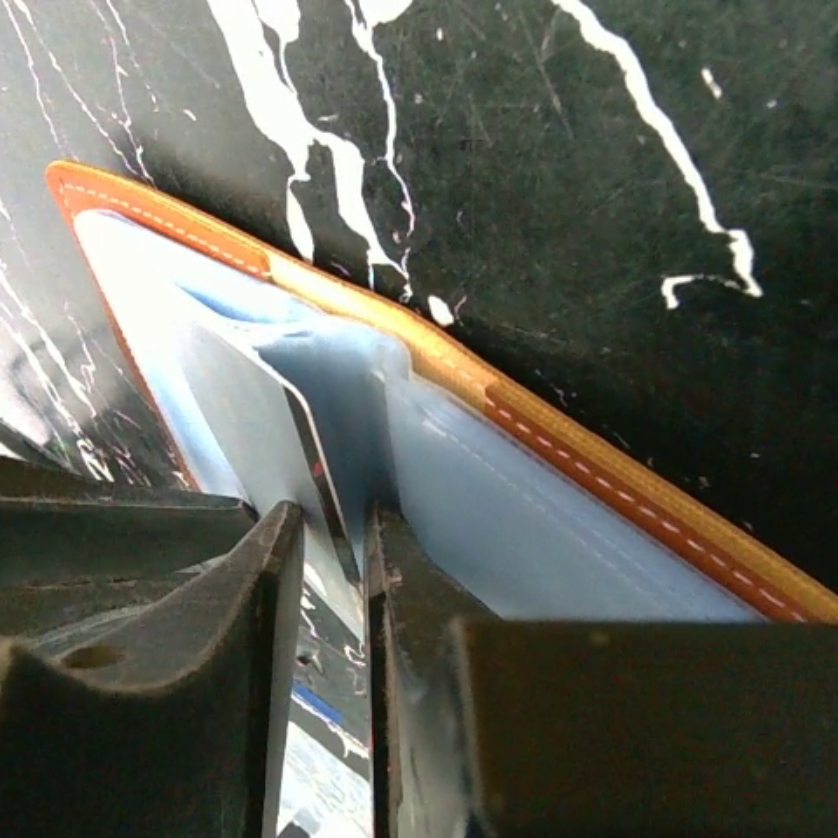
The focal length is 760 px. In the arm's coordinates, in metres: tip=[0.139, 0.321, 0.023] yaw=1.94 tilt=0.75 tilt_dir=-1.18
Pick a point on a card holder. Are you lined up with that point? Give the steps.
Card holder: at (334, 411)
Where the gripper would land, going straight down: (330, 515)
Offset right in the image: about 0.001 m
Offset up in the image: about 0.032 m
Image right, in the arm's axes = (cos(yaw), sin(yaw)) = (cos(1.94), sin(1.94)) = (-0.361, 0.933)
Image up, in the arm's axes = (-sin(yaw), cos(yaw)) = (-0.933, -0.361)
Move = offset right * image right + offset up * image up = 0.001 * (-0.361, 0.933) + 0.032 * (-0.933, -0.361) = (-0.030, -0.011) m
New position = tip + move = (0.139, 0.321) + (-0.030, -0.011) = (0.109, 0.310) m
Distance to move = sqrt((-0.030)^2 + (-0.011)^2) = 0.032 m
Lined up (within 0.02 m)? 0.032 >= 0.02, so no
